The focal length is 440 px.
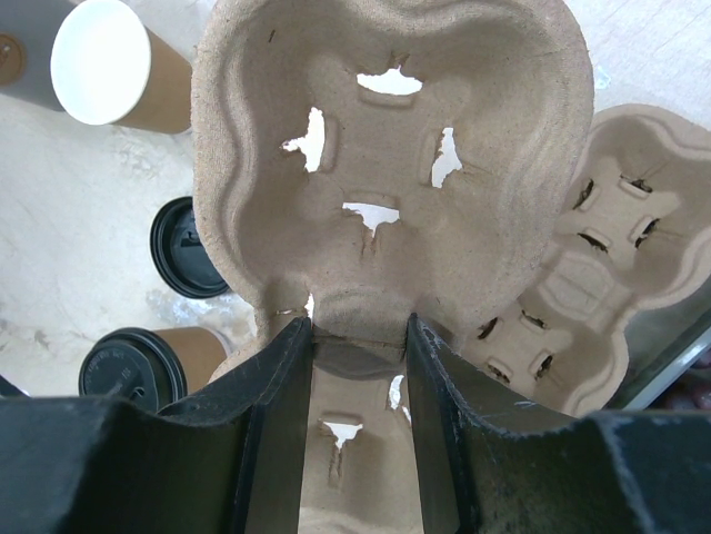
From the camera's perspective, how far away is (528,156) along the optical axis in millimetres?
116

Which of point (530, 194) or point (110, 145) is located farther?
point (110, 145)

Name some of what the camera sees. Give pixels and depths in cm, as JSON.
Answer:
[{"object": "pulp cup carrier", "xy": [389, 145], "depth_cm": 14.9}]

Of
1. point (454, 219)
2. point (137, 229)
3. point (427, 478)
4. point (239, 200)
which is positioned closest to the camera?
point (427, 478)

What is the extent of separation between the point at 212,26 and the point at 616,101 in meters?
0.30

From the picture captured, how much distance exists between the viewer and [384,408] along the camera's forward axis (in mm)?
165

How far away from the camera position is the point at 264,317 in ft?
0.45

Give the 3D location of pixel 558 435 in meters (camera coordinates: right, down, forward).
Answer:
(0.018, 0.015, 0.040)

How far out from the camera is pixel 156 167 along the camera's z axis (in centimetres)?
41.2

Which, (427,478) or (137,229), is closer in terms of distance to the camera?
(427,478)

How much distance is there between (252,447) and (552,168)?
0.324 feet

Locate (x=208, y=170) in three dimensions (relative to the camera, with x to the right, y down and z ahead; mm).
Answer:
(-42, -27, 116)

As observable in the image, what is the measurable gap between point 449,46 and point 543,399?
9.30 inches

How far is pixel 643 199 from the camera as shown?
278 mm

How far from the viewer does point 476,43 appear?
0.11 m

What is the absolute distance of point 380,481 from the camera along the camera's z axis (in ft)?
0.56

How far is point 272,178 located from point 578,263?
197mm

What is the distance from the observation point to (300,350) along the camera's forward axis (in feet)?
0.37
